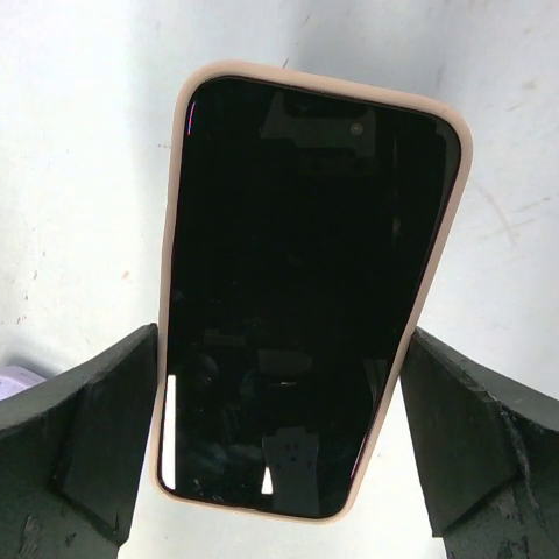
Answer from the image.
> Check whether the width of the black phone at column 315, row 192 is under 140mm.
yes
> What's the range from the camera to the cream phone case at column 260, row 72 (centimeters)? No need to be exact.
roughly 11cm
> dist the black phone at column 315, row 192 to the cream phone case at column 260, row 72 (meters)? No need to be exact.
roughly 0.03m
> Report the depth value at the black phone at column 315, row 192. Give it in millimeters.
roughly 119mm
